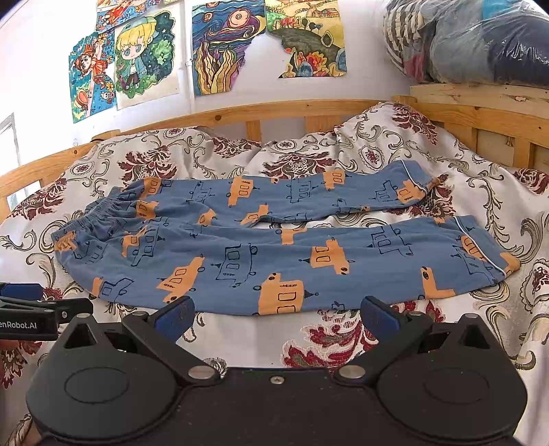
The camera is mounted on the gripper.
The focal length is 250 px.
If I'm looking through this camera, how far away is the wooden bed rail at <275, 110>? Use millimeters.
Around 759 millimeters.
Give the depth of point <137, 146> relative to the camera. Use millimeters.
Around 590 millimeters.
Is point <422, 418> farther from the camera than point <234, 230>?
No.
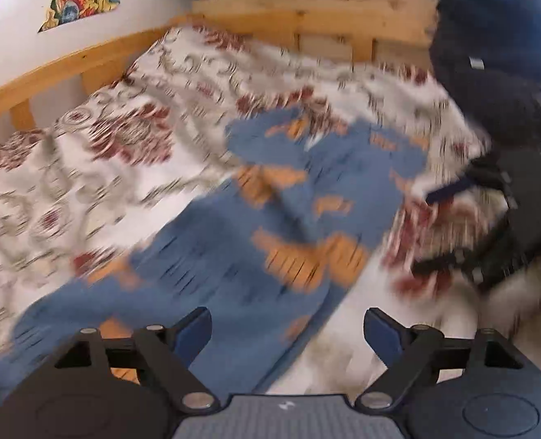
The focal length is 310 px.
If I'm looking through this camera, how far away is the floral bedspread at <92, 167>? Use millimeters.
Around 387 millimeters.
Give the depth of point <317, 9> relative to the camera. Use millimeters.
Around 589 millimeters.
Is point <509, 287> farther from the camera than point <68, 354>?
Yes.
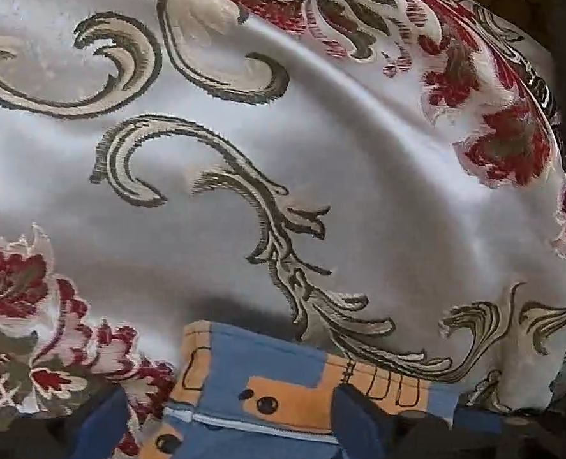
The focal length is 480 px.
If I'm looking through this camera, how far away is the pants at <257, 436>? Use millimeters.
Around 147 millimeters.
Give the depth of the white satin cloth at <110, 142> relative to the camera. Use millimeters.
Around 131 millimeters.
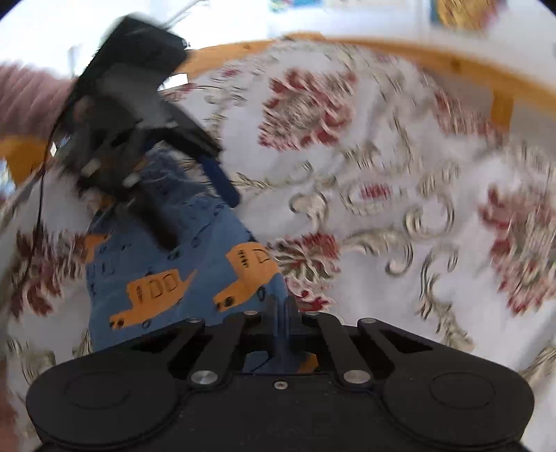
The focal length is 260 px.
If I'm looking through this camera, how far away is point <297, 95>? Use millimeters.
Around 367 millimeters.
Give the depth of point <386, 186> relative to the camera. Use millimeters.
Around 289 millimeters.
